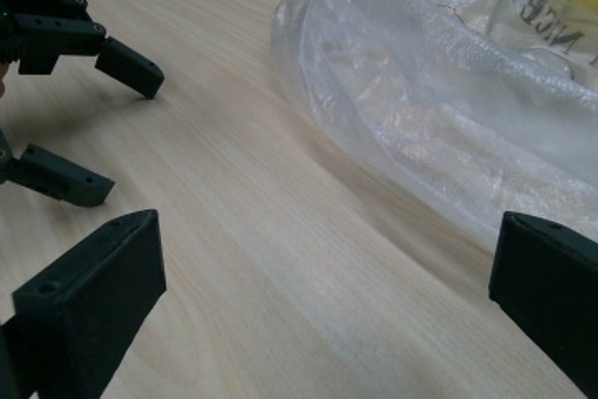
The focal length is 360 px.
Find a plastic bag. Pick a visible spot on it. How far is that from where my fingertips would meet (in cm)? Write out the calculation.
Where the fingertips would meet: at (320, 220), depth ≈ 11.2 cm
Plastic bag: at (371, 52), depth ≈ 19.1 cm
Ahead = object depth - fingertip depth = 19.1 - 11.2 = 7.9 cm
Right of the fingertips ≈ 3.3 cm
Down from the fingertips ≈ -8.4 cm
Total distance = √(ahead² + right² + down²) = √(7.9² + 3.3² + (-8.4)²) = 12.0 cm
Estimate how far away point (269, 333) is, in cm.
14.7
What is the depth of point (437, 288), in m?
0.15
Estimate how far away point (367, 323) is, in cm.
14.6
